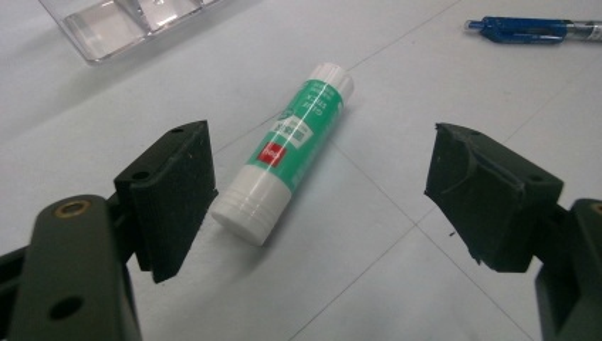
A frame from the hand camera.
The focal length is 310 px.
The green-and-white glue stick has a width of 25 millimetres.
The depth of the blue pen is 197 millimetres.
